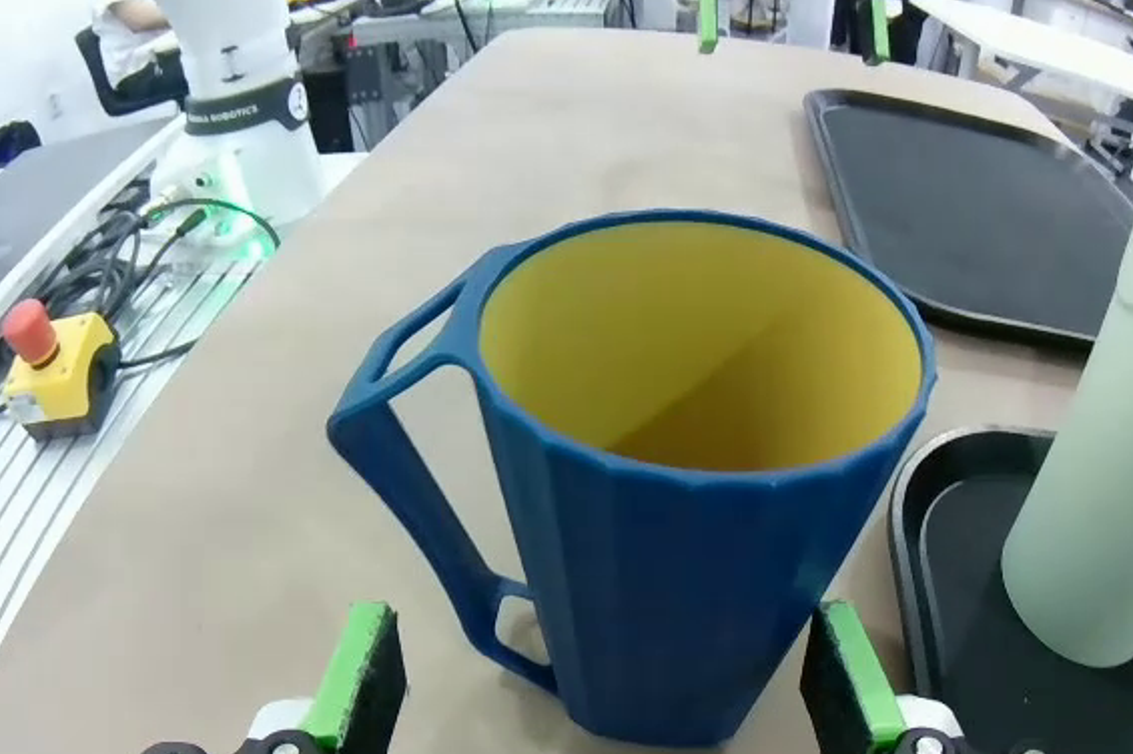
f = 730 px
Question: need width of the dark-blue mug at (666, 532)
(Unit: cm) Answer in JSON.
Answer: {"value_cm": 9.1}

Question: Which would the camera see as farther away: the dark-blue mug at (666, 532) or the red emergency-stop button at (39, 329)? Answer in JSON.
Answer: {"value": "red emergency-stop button"}

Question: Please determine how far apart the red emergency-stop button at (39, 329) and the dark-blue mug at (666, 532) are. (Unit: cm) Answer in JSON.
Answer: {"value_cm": 52.5}

